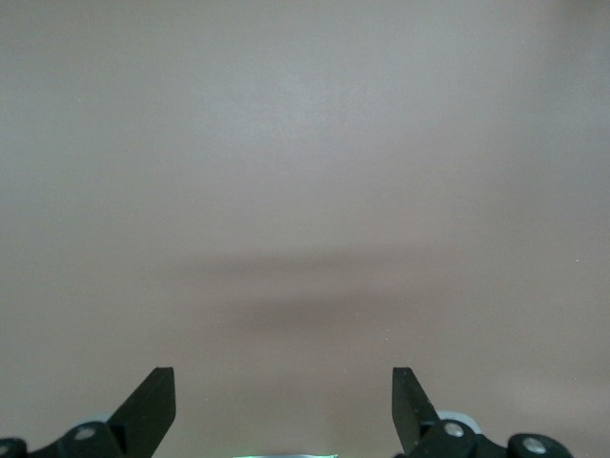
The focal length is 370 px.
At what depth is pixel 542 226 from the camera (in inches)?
23.81

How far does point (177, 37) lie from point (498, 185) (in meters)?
0.55

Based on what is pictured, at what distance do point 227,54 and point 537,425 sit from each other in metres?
0.84

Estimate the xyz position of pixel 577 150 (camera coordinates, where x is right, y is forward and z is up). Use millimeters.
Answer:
(428, 581, 132)

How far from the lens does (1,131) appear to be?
1.856ft

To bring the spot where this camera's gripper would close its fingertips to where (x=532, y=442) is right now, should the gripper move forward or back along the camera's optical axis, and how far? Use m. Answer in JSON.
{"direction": "back", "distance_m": 0.070}

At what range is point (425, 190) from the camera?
1.940ft

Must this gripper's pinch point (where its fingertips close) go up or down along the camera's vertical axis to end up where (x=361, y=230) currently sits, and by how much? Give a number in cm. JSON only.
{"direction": "up", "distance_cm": 6.7}

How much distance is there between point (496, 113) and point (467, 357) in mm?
413

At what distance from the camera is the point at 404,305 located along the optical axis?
2.063ft

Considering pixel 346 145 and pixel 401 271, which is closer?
pixel 346 145

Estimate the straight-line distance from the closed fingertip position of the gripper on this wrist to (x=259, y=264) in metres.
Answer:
0.45

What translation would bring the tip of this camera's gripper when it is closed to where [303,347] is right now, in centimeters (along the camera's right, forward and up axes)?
(0.3, 47.8, -13.7)

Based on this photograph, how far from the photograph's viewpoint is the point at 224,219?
0.60m

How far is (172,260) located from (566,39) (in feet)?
2.29

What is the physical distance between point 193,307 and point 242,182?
22.9 cm

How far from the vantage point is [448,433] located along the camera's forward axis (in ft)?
0.33

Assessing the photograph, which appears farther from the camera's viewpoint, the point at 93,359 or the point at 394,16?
the point at 93,359

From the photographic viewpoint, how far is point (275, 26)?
0.54 m

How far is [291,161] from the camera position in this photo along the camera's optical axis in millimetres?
580

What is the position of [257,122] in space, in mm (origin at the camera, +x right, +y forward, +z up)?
(-77, 568, 170)

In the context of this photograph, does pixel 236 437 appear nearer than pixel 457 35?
No

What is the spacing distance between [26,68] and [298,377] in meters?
0.65

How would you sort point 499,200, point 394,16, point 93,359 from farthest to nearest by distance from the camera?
point 93,359 → point 499,200 → point 394,16

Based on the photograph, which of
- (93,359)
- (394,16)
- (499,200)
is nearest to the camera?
(394,16)

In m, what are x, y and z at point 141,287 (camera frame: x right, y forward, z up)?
(-0.280, 0.618, -0.092)

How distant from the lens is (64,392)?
2.145 feet
